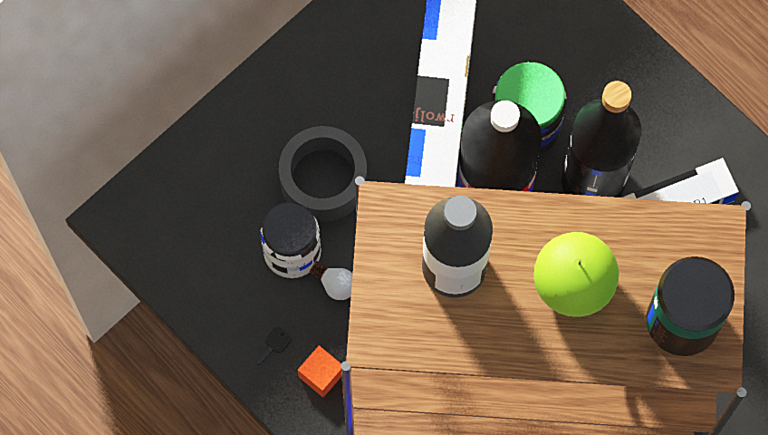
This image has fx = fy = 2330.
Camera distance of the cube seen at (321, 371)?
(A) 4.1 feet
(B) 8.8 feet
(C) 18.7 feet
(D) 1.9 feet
B
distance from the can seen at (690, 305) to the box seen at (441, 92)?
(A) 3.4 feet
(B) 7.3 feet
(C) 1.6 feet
C
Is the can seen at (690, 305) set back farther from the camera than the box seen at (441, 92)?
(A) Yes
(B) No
B
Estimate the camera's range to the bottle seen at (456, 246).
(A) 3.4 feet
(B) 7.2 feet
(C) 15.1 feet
B
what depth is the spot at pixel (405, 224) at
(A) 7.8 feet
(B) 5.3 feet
A
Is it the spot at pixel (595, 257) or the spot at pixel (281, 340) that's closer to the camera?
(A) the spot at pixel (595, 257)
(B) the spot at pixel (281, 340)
A
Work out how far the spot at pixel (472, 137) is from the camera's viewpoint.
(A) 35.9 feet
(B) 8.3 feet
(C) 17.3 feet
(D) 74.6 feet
B
